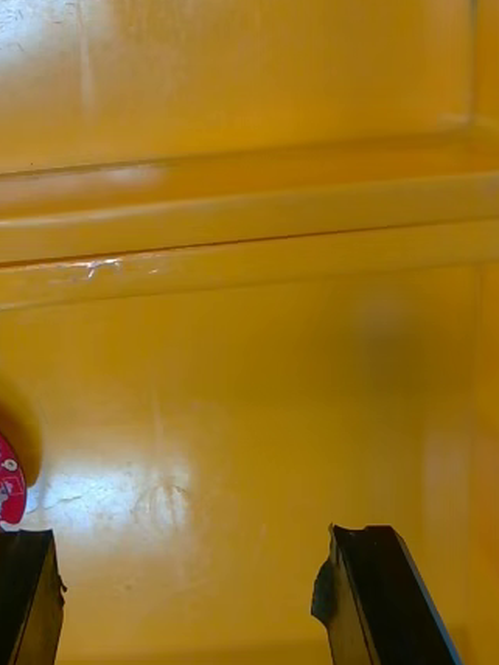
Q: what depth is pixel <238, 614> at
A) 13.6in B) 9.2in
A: A
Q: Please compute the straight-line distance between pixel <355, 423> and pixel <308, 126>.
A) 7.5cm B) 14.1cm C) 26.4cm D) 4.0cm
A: B
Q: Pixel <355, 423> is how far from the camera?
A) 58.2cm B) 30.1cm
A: B
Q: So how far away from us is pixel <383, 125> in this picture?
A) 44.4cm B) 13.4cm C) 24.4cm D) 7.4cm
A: C
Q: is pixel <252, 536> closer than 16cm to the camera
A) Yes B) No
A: B
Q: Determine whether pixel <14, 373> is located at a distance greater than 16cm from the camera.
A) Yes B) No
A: A
